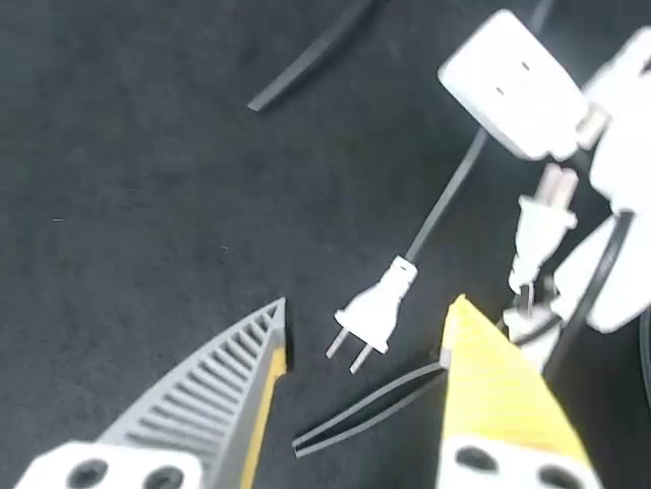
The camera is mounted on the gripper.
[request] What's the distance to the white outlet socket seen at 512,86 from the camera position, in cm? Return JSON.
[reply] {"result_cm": 16.7}
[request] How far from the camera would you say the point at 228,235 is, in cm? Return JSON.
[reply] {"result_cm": 20.4}
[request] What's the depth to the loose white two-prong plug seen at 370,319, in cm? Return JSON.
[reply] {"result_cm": 19.3}
